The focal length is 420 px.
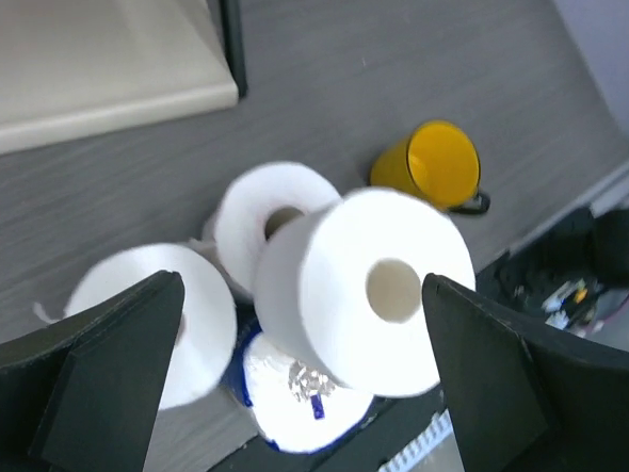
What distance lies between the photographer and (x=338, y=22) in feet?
1.621

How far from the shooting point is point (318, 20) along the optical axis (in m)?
0.485

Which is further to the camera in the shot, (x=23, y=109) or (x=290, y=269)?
(x=23, y=109)

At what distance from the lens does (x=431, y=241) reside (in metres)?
0.235

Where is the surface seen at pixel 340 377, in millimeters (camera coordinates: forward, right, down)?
(206, 13, 70)

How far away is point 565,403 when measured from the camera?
6.9cm

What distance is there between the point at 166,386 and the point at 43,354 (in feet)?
0.701

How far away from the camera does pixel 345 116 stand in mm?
479

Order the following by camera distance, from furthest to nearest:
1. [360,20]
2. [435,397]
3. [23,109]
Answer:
[360,20] → [435,397] → [23,109]

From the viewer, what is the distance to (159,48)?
15.36 inches

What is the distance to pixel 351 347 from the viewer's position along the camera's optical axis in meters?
0.210

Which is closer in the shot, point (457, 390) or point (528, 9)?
point (457, 390)

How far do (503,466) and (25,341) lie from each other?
4.12 inches

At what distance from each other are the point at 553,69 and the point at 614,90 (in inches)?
4.65

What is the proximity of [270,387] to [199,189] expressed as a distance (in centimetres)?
20.7

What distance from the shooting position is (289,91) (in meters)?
0.459

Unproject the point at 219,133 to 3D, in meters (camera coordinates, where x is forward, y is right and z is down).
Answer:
(0.425, -0.097, -0.104)

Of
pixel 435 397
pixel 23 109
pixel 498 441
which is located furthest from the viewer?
pixel 435 397

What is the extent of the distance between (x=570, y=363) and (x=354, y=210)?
0.513 feet

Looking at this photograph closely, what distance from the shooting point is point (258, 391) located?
0.294 meters

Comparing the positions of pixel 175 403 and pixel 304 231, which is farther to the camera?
pixel 175 403

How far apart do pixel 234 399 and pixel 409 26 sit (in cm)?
48.6

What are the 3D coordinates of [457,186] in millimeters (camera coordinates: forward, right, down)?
(442, 151, -52)
